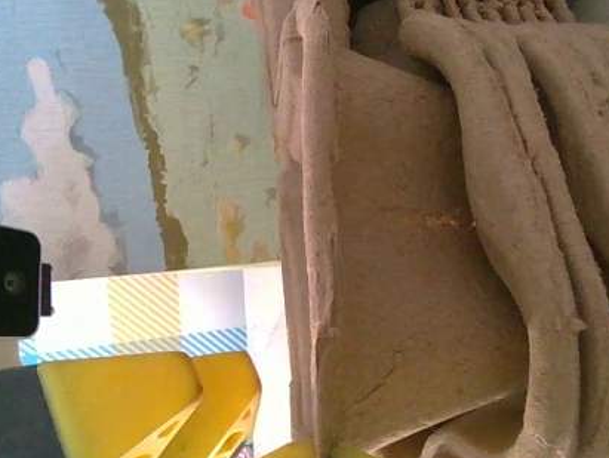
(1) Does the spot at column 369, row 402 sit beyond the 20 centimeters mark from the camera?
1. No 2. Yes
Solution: 1.
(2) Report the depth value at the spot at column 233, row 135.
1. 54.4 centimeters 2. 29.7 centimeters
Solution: 2.
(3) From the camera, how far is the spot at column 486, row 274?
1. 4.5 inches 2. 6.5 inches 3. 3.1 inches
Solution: 1.
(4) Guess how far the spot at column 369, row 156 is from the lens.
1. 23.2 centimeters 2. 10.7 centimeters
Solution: 2.
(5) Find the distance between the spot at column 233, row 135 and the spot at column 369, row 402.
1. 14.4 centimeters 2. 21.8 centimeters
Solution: 2.
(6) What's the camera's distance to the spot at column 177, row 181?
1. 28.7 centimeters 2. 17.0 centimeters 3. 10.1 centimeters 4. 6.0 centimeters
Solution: 1.
